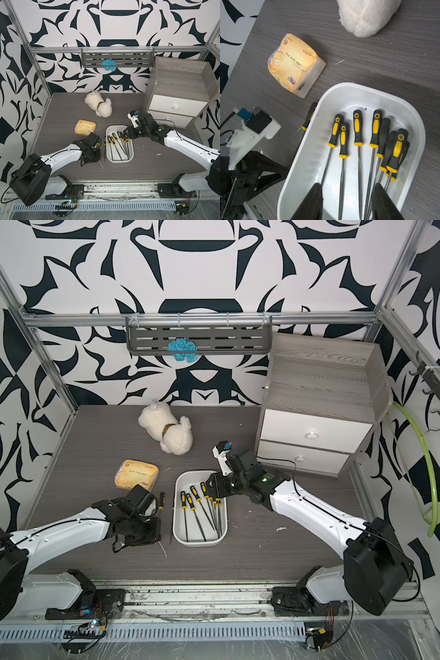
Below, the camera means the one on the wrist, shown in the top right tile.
Query: In the approach direction, what's the distance between the fingertips and the storage box at (420, 141)?
Result: About 6.3 cm along the axis.
Query: How far ahead along the tool axis is the yellow tissue pack at (293, 65) from the TCP?
Result: The yellow tissue pack at (293, 65): 25.2 cm.
Query: Test item: indicate whether the storage box at (420, 141) is located left or right of the gripper.
Result: Right!
Query: The yellow tissue pack at (293, 65): left or right of the hand?
Result: The yellow tissue pack at (293, 65)? left.
Query: From the hand camera, give the yellow tissue pack at (293, 65)'s vertical offset from the gripper centerline.
Result: 4.3 cm up in the wrist view.
